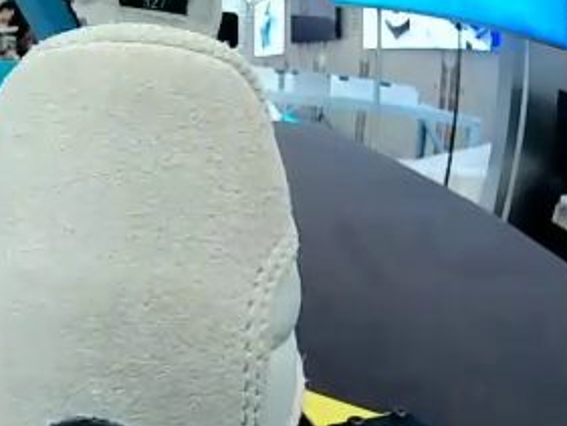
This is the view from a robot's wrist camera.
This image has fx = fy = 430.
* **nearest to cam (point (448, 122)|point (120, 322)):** Point (120, 322)
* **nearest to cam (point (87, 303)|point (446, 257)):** Point (87, 303)
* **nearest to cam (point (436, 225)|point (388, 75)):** Point (436, 225)
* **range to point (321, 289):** 0.261 metres
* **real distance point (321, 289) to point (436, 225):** 0.208 metres
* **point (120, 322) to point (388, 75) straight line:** 4.649 metres
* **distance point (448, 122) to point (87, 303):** 2.558 metres
